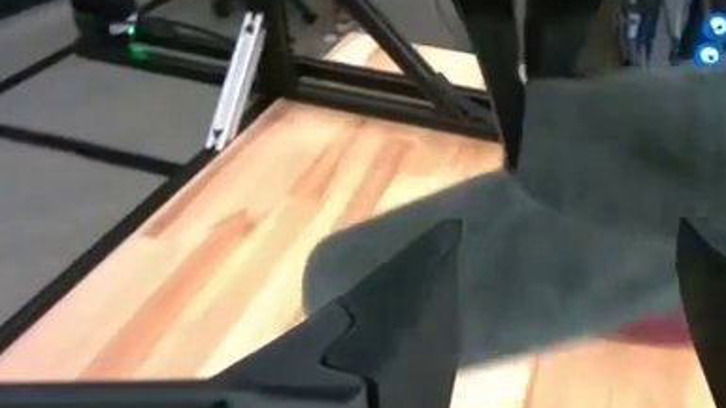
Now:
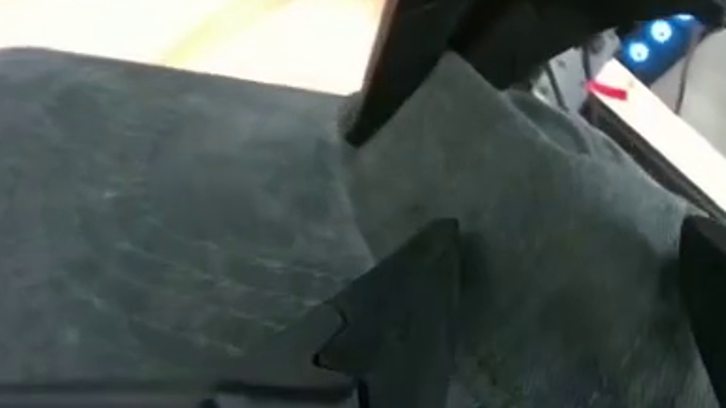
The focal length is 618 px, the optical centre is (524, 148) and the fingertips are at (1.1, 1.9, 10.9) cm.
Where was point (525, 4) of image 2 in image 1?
[548, 27]
